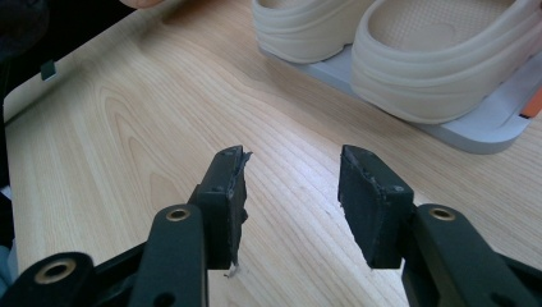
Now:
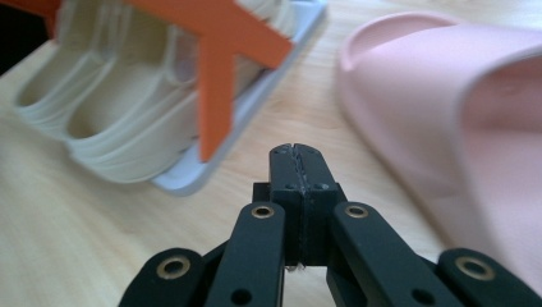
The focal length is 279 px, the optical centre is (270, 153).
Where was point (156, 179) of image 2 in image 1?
[447, 125]
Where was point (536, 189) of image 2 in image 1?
out of view
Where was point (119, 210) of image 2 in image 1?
[378, 153]
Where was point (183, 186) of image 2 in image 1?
[498, 140]
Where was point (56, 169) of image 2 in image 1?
[267, 94]
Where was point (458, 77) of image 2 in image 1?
out of view
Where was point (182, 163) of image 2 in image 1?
[482, 112]
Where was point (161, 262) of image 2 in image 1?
on the gripper
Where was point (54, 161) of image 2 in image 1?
[261, 85]
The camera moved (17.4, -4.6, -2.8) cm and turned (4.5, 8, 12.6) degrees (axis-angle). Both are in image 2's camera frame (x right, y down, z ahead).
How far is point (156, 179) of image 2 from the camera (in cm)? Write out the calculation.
In image 1: (447, 125)
Lens distortion: small
With the camera's turn undone = (447, 125) rotated by (-4.5, -8, -12.6) degrees = (388, 117)
Parallax in x = 388 − 156 = 232 px
Pixels from centre = 388 − 270 = 118 px
Depth = (focal length × move right − pixels from centre × move ahead) ÷ parallax = (279 × 17.4 − 118 × (-2.8)) ÷ 232 = (4854.6 − (-330.4)) ÷ 232 = 5185 ÷ 232 = 22.3 cm
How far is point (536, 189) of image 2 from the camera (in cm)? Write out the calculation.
In image 1: out of view, so can't triangulate
Depth ≈ 15.2 cm
